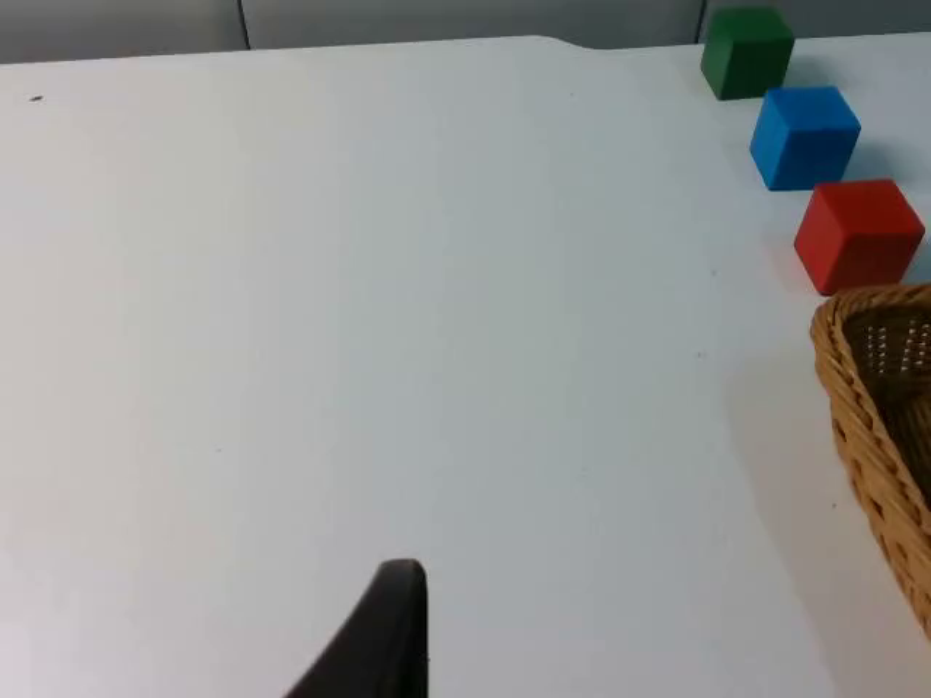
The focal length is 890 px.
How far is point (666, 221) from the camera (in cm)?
60.6
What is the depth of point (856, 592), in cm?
42.4
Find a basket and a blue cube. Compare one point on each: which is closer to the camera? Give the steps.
Basket: pixel (873, 422), depth ≈ 42.2 cm
Blue cube: pixel (805, 137), depth ≈ 59.5 cm
Comparison: 42.2 < 59.5
Answer: basket
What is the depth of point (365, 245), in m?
0.588
